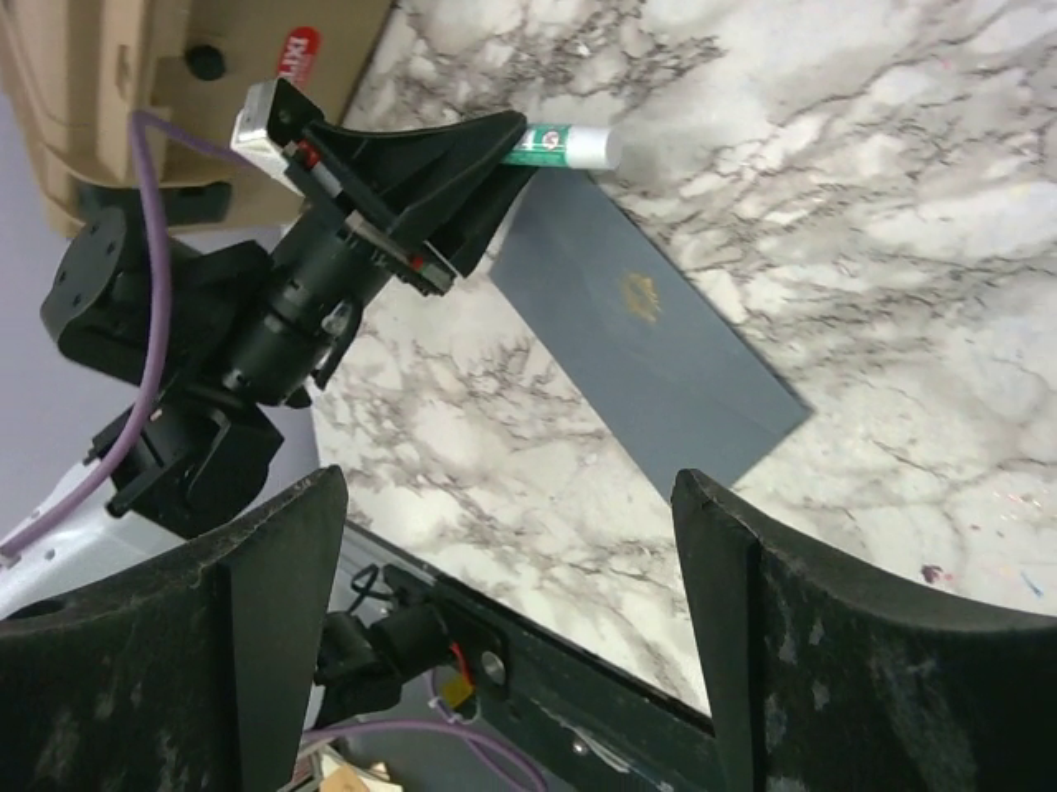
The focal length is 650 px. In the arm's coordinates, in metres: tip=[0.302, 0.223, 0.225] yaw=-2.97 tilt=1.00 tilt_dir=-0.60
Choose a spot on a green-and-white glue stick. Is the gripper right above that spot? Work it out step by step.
Green-and-white glue stick: at (578, 147)
Going straight down, the gripper lands at: (877, 362)
Error right in the image ≈ -0.122 m
Error up in the image ≈ 0.097 m
Image right, in the arm's axes = (cos(yaw), sin(yaw)) = (cos(-2.97), sin(-2.97)) = (-0.985, -0.171)
Image up, in the arm's axes = (-sin(yaw), cos(yaw)) = (0.171, -0.985)
Move = error right × image right + error up × image up = -0.122 × (-0.985, -0.171) + 0.097 × (0.171, -0.985) = (0.137, -0.075) m
Target = tip + move = (0.302, 0.223) + (0.137, -0.075) = (0.439, 0.148) m
Distance to move = √(0.137² + (-0.075)²) = 0.156 m
Lined up (within 0.02 m)? 0.156 ≥ 0.02, so no
